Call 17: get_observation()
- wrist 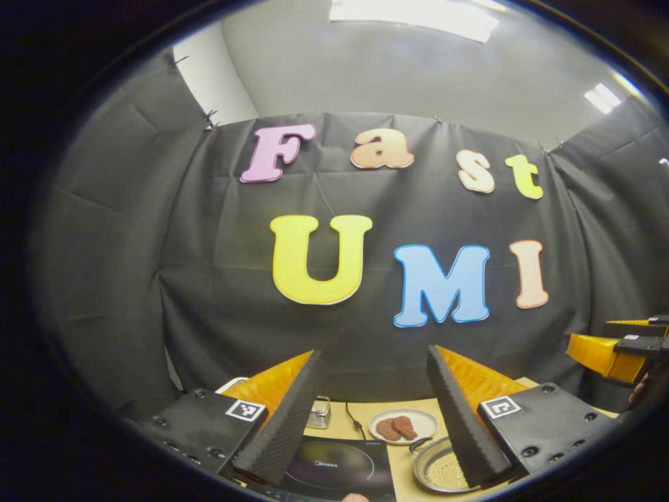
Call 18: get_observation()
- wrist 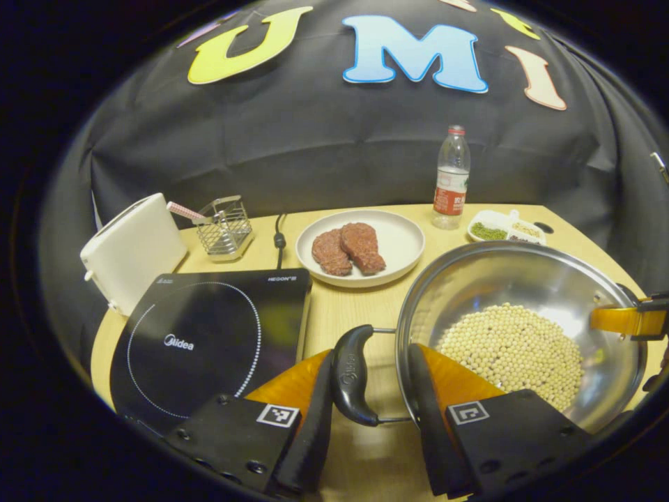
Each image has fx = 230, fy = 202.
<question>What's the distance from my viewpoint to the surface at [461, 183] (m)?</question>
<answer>Close to 0.344 metres.</answer>
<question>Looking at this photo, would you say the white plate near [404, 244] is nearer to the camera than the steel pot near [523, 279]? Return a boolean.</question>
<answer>False</answer>
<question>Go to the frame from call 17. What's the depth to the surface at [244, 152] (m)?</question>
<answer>Roughly 0.888 metres from the viewpoint.</answer>
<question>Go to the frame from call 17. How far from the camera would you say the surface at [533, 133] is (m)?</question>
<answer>Roughly 1.279 metres from the viewpoint.</answer>
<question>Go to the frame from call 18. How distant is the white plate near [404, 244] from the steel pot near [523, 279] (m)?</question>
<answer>About 0.219 metres.</answer>
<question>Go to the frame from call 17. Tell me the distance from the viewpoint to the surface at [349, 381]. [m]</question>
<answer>It's about 0.699 metres away.</answer>
